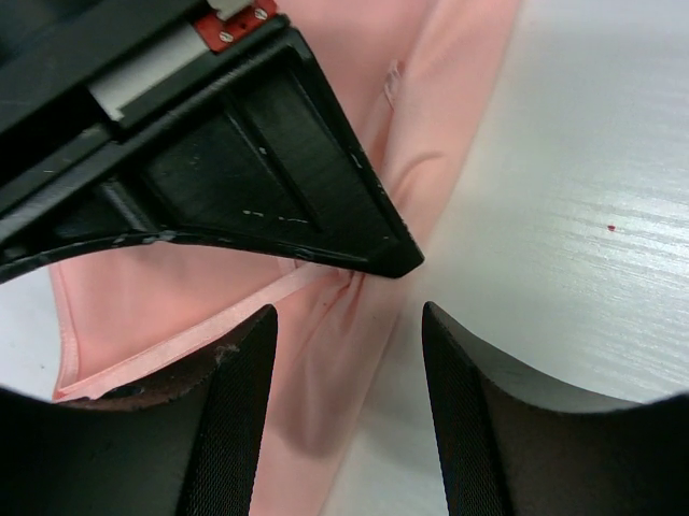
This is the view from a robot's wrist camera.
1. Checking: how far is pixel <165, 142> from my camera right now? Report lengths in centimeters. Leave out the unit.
10.6
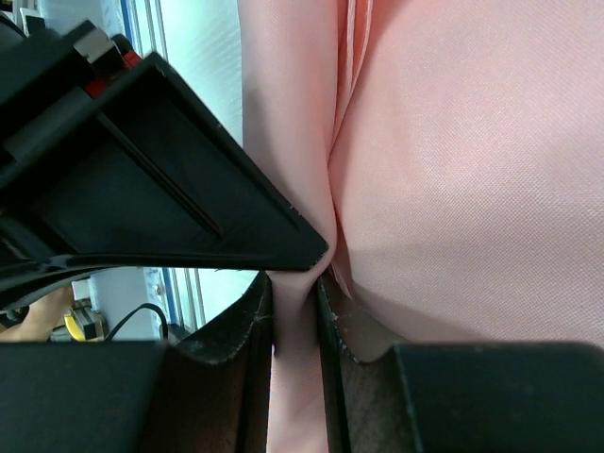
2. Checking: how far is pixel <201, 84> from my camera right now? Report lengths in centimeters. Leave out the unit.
21.3
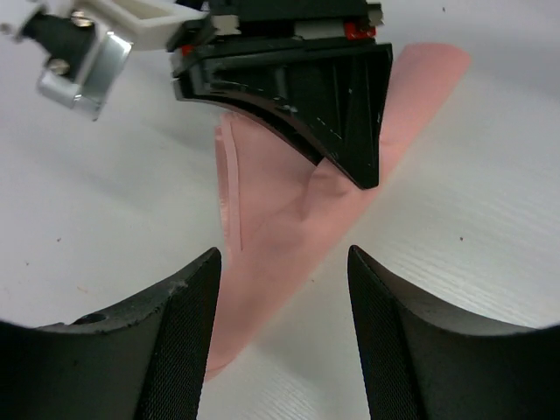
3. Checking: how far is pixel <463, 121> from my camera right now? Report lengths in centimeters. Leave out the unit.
24.5
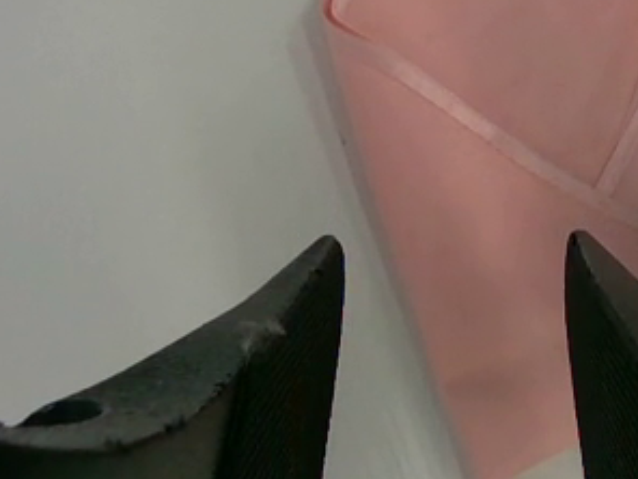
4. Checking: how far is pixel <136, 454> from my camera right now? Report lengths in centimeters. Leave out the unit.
6.3
